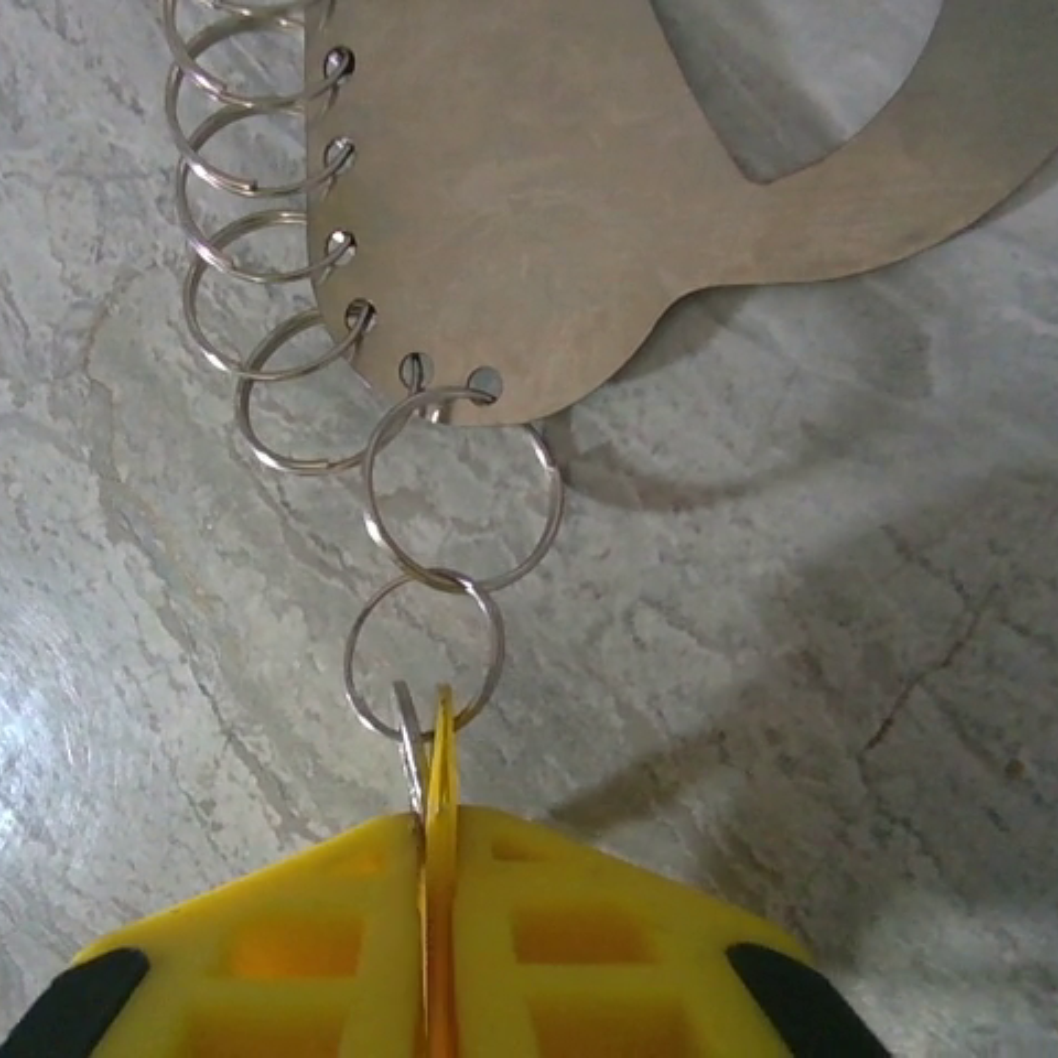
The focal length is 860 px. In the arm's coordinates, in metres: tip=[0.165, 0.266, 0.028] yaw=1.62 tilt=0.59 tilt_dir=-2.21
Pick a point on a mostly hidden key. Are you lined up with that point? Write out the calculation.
Mostly hidden key: pixel (439, 761)
Going straight down, the gripper lands at: (488, 809)
Error right in the picture ≈ 0.003 m
Error up in the picture ≈ 0.013 m
Picture right, in the arm's axes = (cos(yaw), sin(yaw)) = (cos(1.62), sin(1.62)) = (-0.049, 0.999)
Picture up, in the arm's axes = (-sin(yaw), cos(yaw)) = (-0.999, -0.049)
Move = error right × picture right + error up × picture up = 0.003 × (-0.049, 0.999) + 0.013 × (-0.999, -0.049) = (-0.013, 0.002) m
Goal = tip + move = (0.165, 0.266) + (-0.013, 0.002) = (0.152, 0.268) m
Distance to move = √((-0.013)² + 0.002²) = 0.013 m
Lined up (within 0.02 m)? 0.013 < 0.02, so yes
